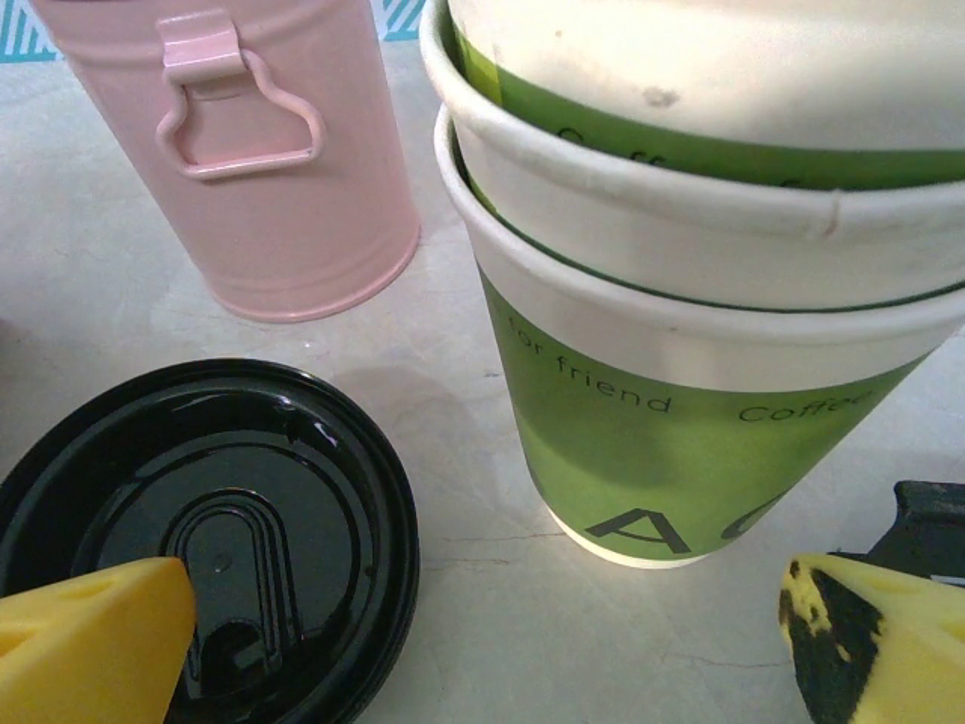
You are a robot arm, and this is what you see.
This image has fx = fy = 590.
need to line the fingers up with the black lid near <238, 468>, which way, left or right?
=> Left.
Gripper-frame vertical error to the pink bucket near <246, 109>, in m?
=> 0.064 m up.
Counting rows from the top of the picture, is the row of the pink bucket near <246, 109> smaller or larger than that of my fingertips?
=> Smaller.
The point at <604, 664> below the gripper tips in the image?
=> Yes.
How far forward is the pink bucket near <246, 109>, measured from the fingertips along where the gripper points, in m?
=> ~0.104 m.
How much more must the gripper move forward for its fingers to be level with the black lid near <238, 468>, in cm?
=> ~5.5 cm.
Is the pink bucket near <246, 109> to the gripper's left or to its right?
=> Left.
